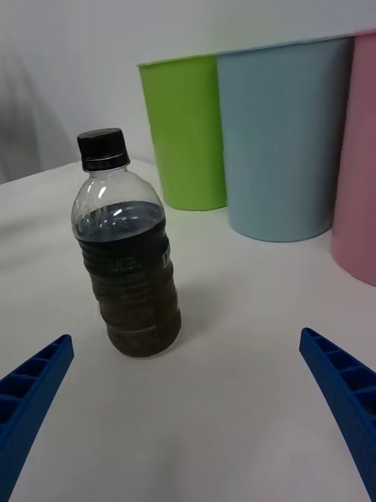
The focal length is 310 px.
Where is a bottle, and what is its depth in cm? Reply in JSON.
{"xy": [119, 227], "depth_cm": 20.5}
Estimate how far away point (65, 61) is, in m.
0.890
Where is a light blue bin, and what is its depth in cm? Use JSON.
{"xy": [283, 126], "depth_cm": 32.5}
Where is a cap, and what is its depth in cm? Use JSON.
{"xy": [98, 149], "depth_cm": 19.3}
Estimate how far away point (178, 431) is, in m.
0.210
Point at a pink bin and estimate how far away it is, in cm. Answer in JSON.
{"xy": [354, 229], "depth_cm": 30.8}
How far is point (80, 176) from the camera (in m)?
0.785
